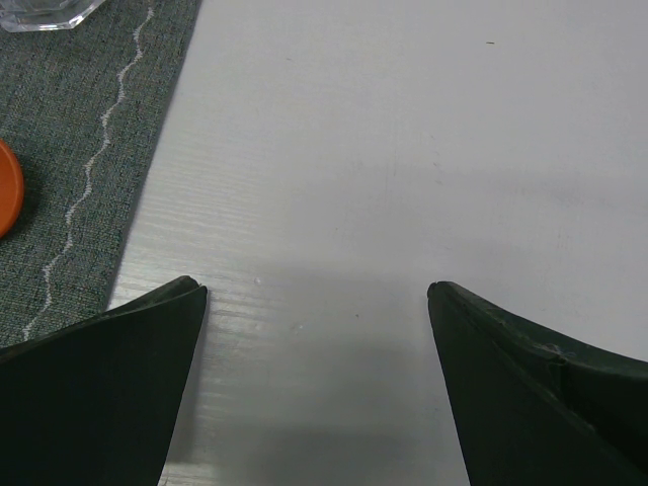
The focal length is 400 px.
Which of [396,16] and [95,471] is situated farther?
[396,16]

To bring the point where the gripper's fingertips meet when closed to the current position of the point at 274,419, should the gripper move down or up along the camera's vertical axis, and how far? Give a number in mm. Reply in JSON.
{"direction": "down", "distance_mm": 47}

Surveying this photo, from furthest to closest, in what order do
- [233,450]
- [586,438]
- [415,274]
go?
[415,274], [233,450], [586,438]

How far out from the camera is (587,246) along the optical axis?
0.592 ft

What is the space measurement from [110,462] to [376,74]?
183 mm

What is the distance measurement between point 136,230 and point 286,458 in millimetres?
103

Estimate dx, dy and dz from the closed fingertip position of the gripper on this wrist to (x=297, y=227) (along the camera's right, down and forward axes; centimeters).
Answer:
(-0.8, -2.4, 1.6)

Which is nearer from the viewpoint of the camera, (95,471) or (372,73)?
(95,471)

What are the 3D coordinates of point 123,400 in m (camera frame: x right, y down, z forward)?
(-0.046, 0.037, 0.090)

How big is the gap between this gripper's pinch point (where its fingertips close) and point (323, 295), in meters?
0.011

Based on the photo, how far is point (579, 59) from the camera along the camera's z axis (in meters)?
0.213

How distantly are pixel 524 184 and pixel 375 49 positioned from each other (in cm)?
9.8

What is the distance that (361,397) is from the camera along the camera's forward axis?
15.0cm

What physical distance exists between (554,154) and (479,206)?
52 mm

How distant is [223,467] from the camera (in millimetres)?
137

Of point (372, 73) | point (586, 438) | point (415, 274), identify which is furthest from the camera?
point (372, 73)

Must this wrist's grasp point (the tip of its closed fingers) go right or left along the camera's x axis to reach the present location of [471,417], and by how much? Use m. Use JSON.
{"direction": "right", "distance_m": 0.044}

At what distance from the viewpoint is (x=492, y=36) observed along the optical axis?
209 mm

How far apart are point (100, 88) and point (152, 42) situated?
0.033 meters

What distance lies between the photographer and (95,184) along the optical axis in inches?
6.23

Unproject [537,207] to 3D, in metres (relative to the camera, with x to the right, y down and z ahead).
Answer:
(0.100, -0.015, 0.183)

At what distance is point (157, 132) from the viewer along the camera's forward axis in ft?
0.555

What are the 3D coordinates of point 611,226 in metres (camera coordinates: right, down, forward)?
(0.136, -0.006, 0.185)

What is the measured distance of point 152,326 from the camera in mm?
105

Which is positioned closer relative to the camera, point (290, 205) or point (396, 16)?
point (290, 205)

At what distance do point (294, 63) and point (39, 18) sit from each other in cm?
11.3

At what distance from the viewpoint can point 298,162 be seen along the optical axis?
0.570 ft
